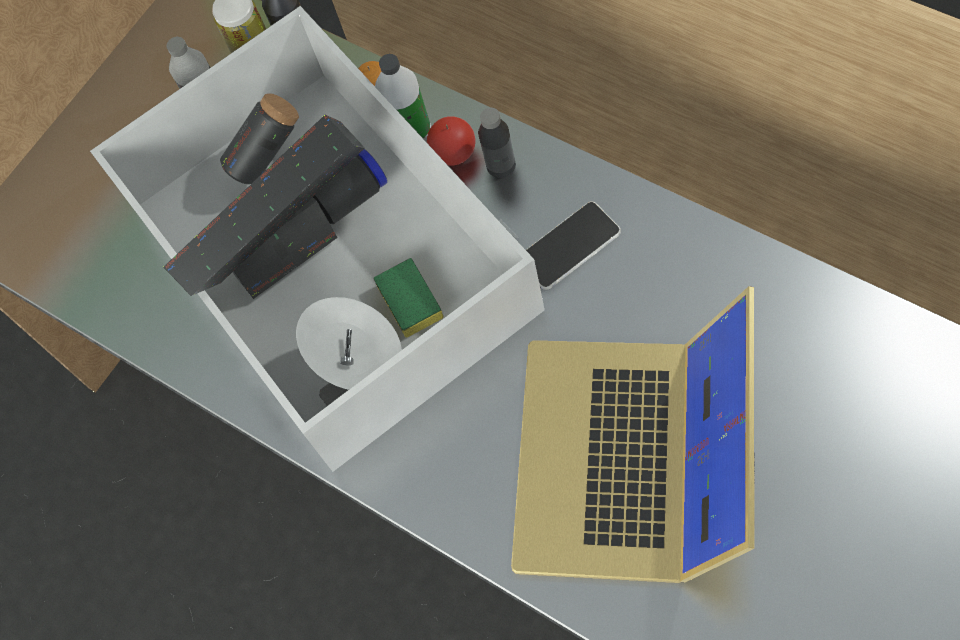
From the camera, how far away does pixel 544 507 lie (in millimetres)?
1817

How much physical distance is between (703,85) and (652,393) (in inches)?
27.40

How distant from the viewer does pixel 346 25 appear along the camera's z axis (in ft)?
9.57

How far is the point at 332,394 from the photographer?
6.156 feet

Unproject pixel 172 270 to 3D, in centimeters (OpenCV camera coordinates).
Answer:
(-41.3, -6.6, 172.8)

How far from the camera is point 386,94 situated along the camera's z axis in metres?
1.98

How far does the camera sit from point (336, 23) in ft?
9.96

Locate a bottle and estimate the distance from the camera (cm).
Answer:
[403,93], 197.9 cm

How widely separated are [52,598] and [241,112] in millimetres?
1083

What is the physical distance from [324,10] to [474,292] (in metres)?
1.33

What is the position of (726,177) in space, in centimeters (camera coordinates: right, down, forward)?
(48.4, -28.0, 252.7)

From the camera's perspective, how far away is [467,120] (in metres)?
2.12

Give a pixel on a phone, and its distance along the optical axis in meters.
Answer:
[572,243], 1.987 meters

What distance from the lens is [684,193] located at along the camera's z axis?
8.798 feet

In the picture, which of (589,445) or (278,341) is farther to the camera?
(278,341)

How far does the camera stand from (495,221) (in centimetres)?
183.6

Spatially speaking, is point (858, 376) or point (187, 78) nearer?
point (858, 376)

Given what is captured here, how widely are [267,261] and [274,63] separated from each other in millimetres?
343

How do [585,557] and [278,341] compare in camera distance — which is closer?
[585,557]
